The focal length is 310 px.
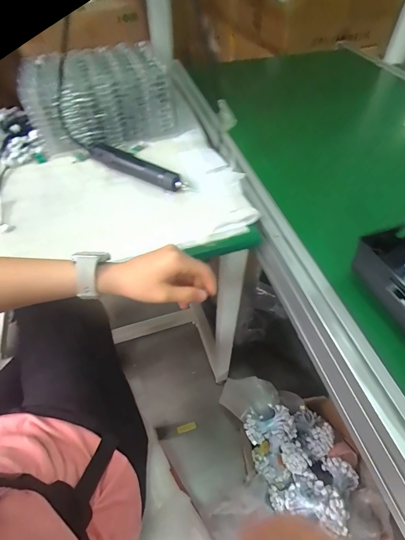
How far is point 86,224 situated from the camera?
632 millimetres

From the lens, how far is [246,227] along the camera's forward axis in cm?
50.0

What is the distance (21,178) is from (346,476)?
0.987 meters

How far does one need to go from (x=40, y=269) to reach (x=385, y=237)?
442 millimetres

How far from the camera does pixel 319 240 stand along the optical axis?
79.2cm

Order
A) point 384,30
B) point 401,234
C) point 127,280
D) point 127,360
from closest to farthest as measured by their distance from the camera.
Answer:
point 127,280 → point 401,234 → point 127,360 → point 384,30

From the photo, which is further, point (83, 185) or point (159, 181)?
point (83, 185)

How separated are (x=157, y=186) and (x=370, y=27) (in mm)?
1464

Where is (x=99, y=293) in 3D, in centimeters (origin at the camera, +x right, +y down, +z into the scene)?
(-12.3, 2.8, 36.5)

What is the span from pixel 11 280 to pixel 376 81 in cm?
126.9

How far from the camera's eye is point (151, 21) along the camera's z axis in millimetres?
672

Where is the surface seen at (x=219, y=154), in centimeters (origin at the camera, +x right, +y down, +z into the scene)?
(3.3, -22.2, 58.7)

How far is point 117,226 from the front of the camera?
634mm

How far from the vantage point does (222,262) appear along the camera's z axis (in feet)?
2.038

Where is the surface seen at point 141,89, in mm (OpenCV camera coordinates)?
(-118, -351, 593)

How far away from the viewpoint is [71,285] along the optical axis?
355 mm

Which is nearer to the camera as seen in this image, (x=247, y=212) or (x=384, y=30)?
(x=247, y=212)

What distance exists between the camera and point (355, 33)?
1.354 meters

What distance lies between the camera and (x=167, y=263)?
1.196ft

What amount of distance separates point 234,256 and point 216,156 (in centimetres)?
19.4

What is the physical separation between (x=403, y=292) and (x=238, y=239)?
0.782 feet

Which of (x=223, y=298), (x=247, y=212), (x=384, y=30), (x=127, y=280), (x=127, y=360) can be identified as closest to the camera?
(x=127, y=280)

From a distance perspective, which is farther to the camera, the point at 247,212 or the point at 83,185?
the point at 83,185
